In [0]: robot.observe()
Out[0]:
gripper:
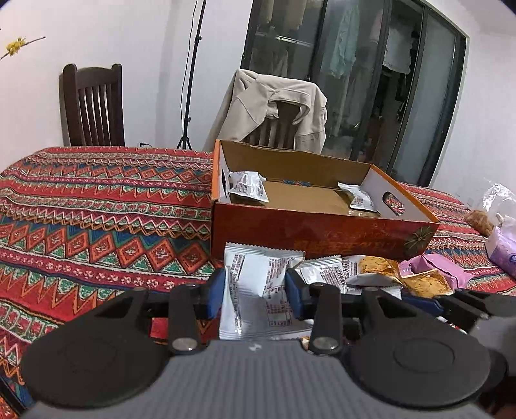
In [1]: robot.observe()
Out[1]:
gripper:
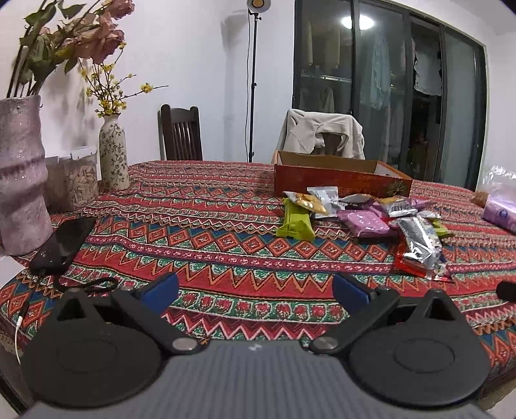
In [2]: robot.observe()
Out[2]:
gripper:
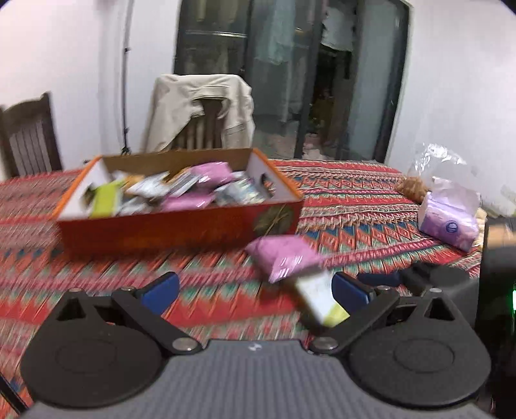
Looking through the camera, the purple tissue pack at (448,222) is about 14 inches away.
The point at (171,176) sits 18 inches from the camera.
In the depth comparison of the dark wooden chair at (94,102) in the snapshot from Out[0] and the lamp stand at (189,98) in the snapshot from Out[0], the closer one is the dark wooden chair.
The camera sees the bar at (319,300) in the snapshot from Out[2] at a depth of 9 inches.
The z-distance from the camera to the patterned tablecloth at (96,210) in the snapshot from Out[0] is 11 inches.
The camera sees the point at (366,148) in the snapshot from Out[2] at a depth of 95 inches.
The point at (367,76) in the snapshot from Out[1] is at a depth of 84 inches.
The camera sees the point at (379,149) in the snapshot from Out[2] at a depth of 95 inches.
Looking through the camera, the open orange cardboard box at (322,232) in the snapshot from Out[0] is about 10 inches away.
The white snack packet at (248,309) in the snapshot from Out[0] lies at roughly 5 inches from the camera.
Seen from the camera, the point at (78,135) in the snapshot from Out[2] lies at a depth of 44 inches.
